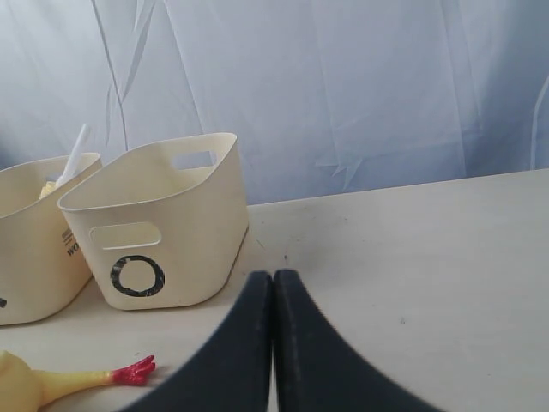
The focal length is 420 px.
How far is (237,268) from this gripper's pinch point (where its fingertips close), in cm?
44.8

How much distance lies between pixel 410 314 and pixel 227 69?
1.782 feet

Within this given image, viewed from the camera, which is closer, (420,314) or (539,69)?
(420,314)

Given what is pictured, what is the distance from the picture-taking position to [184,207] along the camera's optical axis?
0.441 metres

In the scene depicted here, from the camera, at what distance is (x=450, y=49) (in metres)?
0.711

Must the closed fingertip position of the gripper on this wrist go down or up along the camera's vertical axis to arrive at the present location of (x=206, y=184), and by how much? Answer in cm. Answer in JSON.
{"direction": "up", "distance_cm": 3.5}

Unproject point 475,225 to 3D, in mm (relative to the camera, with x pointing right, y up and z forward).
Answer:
(263, -48, 554)

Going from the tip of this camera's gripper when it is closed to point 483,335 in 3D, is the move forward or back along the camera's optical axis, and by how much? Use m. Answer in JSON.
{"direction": "forward", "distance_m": 0.264}

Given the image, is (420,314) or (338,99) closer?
(420,314)

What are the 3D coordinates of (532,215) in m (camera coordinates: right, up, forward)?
(0.334, -0.036, 0.549)

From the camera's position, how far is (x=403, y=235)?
1.841 ft

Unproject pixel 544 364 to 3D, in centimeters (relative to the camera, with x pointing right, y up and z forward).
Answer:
(22.0, -14.3, 34.5)

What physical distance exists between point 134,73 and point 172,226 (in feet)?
1.569

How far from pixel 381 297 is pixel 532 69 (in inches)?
20.11

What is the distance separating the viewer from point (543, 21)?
67.6 centimetres

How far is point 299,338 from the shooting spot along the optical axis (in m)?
0.081

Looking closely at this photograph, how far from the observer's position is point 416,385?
1.143ft

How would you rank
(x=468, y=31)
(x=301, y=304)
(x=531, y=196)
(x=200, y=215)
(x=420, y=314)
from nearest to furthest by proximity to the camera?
(x=301, y=304)
(x=420, y=314)
(x=200, y=215)
(x=531, y=196)
(x=468, y=31)

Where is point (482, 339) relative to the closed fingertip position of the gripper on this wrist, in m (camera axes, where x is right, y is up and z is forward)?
(0.187, -0.103, 0.260)

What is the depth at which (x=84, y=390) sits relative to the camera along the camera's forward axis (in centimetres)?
40.6

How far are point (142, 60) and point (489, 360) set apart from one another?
0.723m

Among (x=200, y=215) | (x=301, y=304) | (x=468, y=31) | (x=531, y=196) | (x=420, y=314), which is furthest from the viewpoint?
(x=468, y=31)

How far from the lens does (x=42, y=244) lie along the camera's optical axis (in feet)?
1.668

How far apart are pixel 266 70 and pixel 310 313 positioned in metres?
0.722

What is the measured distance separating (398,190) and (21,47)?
0.752 meters

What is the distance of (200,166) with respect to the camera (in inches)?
30.45

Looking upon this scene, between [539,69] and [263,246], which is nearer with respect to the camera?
[263,246]
